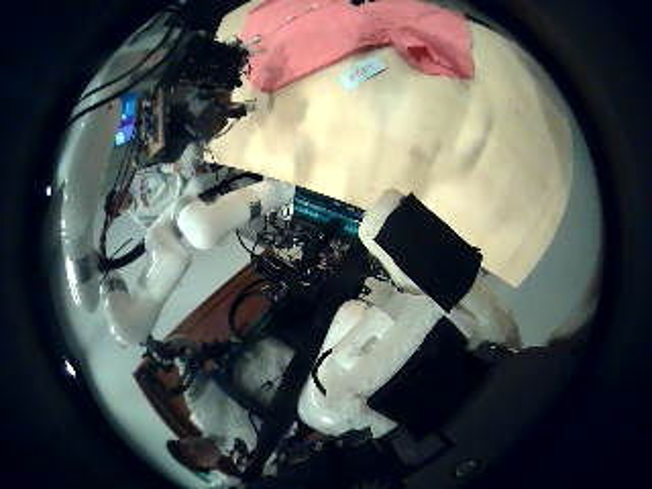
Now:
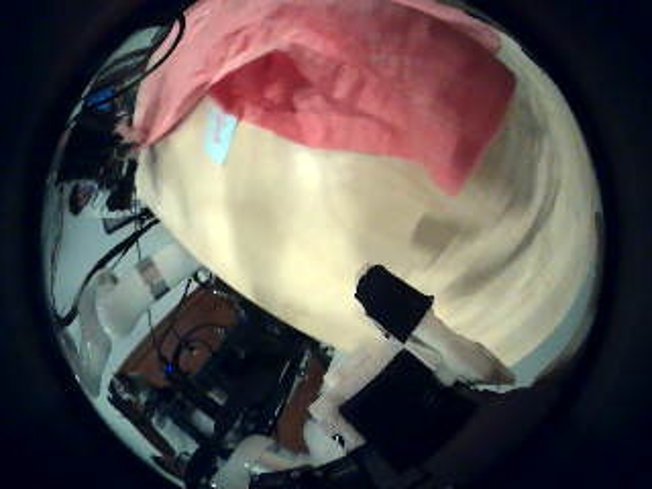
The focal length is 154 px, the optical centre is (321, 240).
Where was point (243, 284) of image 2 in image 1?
[339, 184]
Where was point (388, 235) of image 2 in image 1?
[421, 127]
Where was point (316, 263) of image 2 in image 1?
[393, 146]
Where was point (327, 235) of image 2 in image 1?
[397, 131]
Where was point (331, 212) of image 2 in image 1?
[398, 121]
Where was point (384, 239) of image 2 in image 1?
[420, 128]
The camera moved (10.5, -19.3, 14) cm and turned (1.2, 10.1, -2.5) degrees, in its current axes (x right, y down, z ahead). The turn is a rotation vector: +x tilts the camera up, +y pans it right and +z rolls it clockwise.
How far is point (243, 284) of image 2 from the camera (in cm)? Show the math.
In image 1: (339, 184)
Lens distortion: too large to triangulate
Estimated depth ≈ 21.7 cm
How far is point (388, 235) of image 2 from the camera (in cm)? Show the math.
In image 1: (421, 127)
Lens distortion: too large to triangulate
Estimated depth ≈ 10.3 cm
